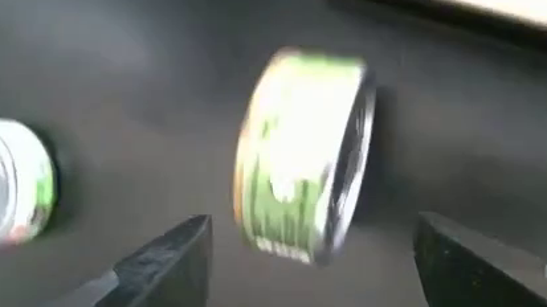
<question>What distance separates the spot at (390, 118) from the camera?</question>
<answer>The depth is 8.4in.</answer>
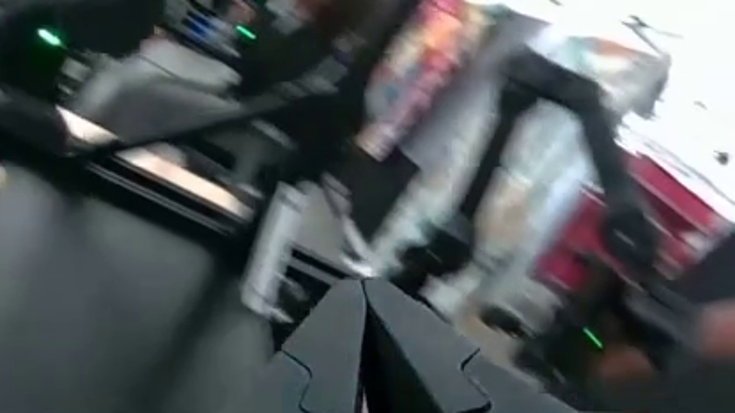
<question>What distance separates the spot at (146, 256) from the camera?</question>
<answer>The depth is 22.8in.</answer>
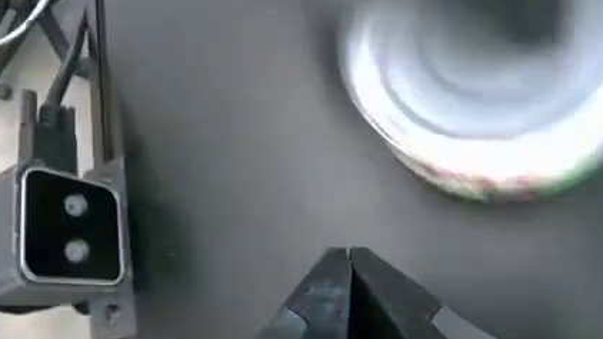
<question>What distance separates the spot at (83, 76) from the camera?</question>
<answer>The depth is 9.5in.</answer>
